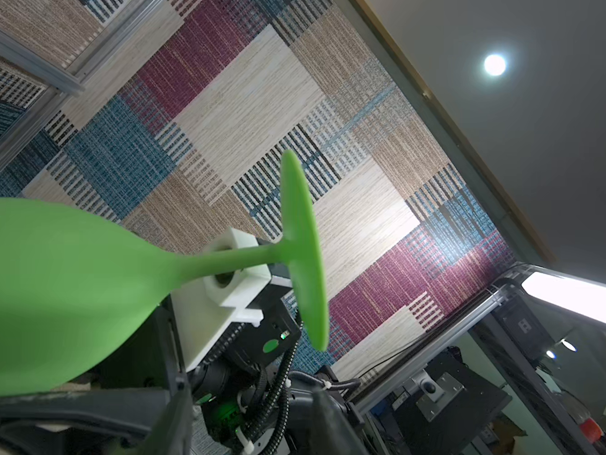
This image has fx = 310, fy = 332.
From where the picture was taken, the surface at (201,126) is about 0.698 m away.
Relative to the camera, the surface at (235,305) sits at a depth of 0.170 m.
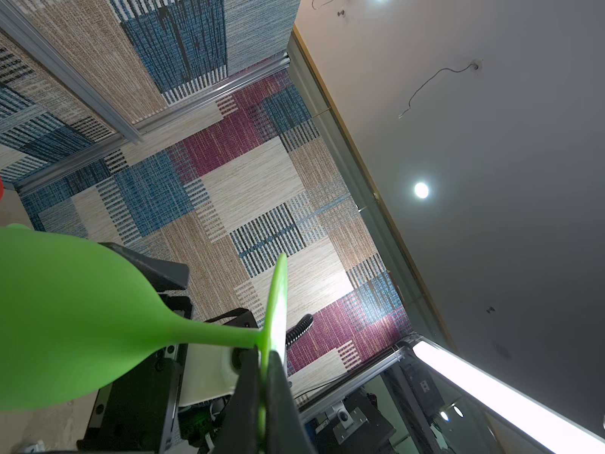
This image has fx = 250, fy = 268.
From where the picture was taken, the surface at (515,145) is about 1.524 m away.
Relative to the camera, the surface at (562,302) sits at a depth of 1.748 m.
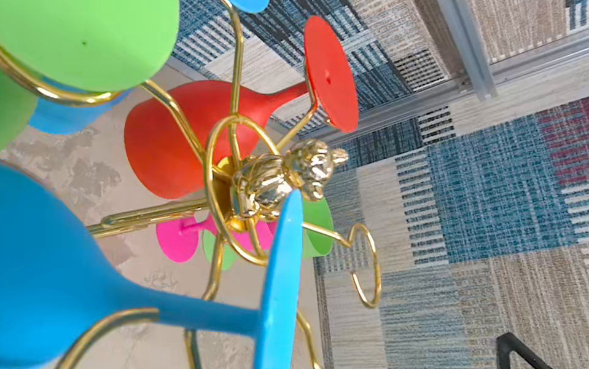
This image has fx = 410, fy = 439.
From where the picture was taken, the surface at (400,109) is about 0.871 m away.
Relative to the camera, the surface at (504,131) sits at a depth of 0.775 m.
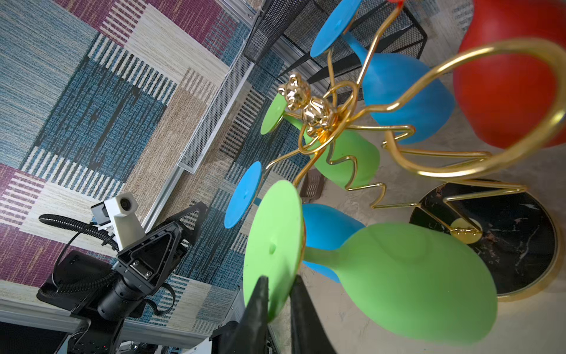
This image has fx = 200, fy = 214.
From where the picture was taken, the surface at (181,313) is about 0.726 m away.
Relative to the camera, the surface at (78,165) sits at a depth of 0.556 m.
